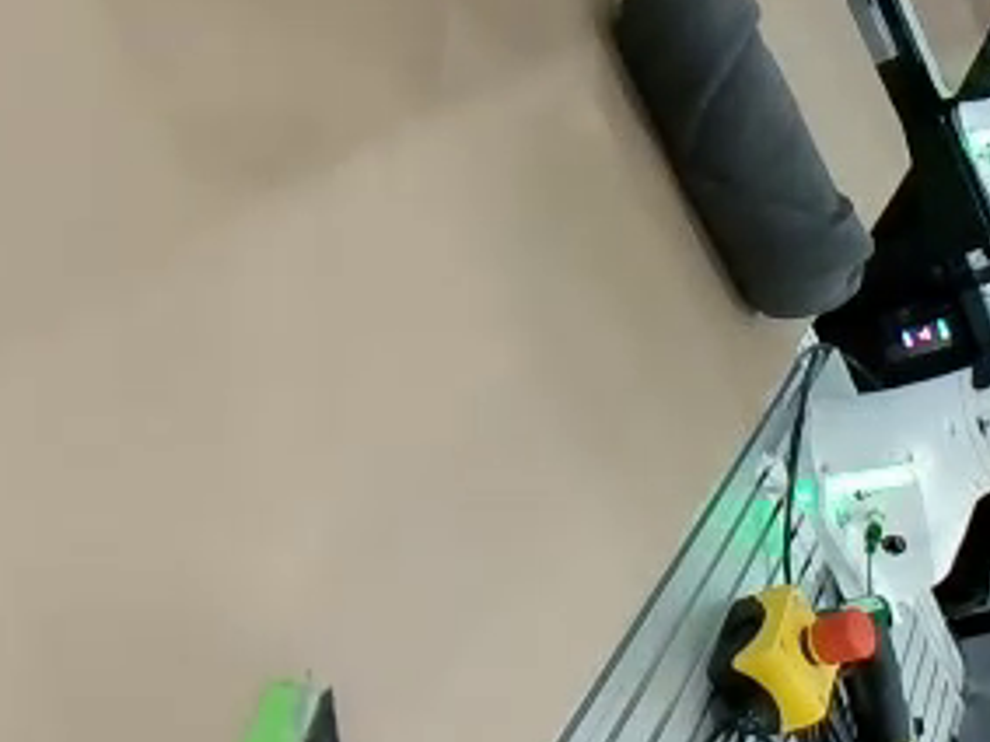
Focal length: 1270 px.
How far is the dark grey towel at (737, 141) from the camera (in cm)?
71.0
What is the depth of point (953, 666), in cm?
131.2
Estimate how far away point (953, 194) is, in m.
2.043
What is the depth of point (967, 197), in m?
2.034
